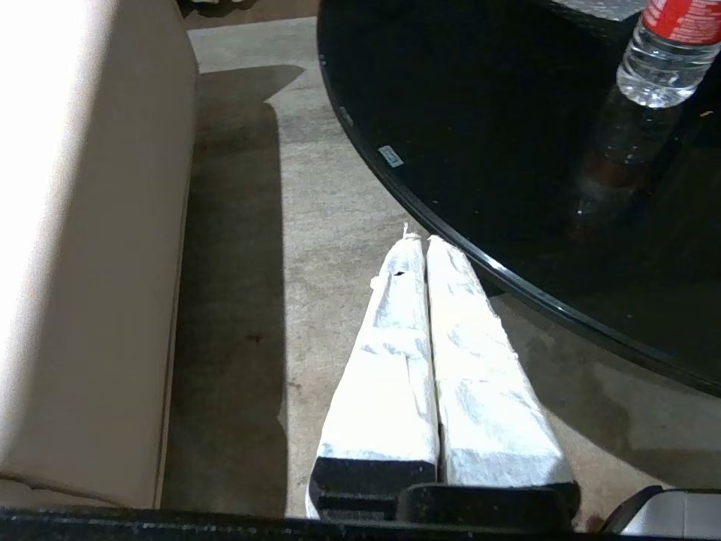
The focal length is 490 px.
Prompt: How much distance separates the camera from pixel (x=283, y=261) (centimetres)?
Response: Somewhere near 88.1 centimetres.

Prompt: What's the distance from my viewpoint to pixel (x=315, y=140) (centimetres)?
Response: 104.9 centimetres or so.

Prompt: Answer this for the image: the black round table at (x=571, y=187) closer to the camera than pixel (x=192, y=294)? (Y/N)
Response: Y.

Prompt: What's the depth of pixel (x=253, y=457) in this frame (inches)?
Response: It's about 27.4 inches away.

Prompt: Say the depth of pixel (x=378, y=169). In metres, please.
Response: 0.398 metres.

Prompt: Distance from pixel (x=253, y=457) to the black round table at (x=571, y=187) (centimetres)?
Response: approx 56.3 centimetres

